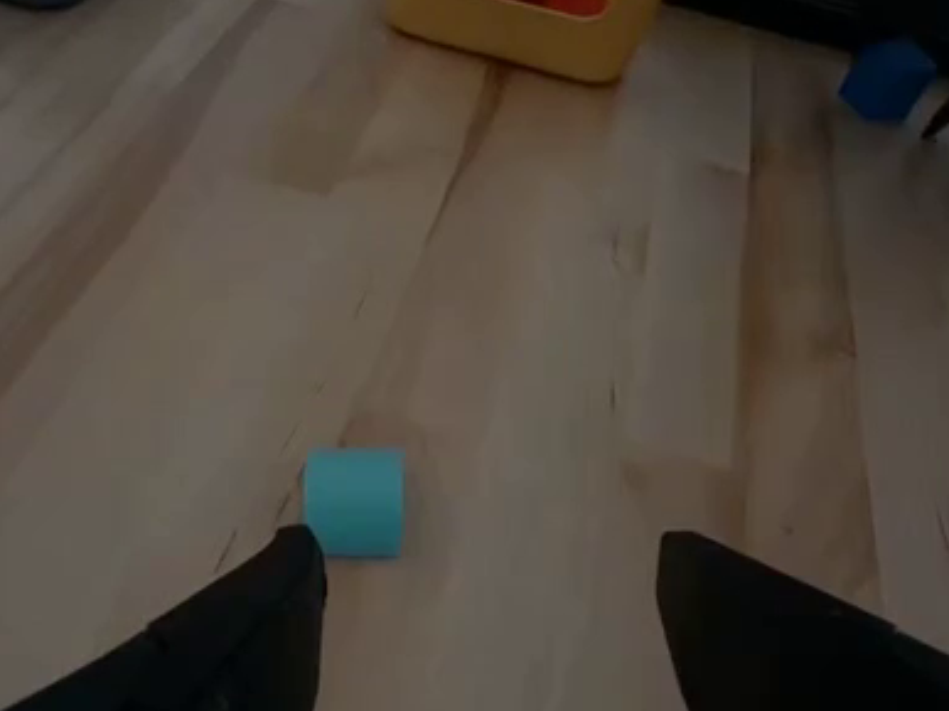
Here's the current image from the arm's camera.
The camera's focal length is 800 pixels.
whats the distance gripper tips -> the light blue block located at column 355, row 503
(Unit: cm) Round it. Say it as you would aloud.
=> Thirteen centimetres
